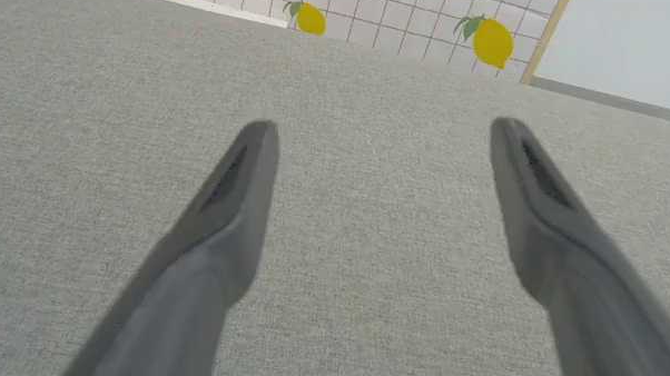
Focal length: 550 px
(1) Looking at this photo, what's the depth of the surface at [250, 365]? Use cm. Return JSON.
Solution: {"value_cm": 21.4}
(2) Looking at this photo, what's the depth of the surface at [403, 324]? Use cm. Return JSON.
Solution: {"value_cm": 24.0}
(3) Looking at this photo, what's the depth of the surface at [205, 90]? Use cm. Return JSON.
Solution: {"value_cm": 33.1}
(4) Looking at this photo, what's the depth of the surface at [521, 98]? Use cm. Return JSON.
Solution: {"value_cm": 44.6}
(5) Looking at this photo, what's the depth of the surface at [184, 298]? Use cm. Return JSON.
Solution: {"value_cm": 7.4}
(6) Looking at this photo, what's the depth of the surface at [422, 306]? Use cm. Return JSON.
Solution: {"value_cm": 24.9}
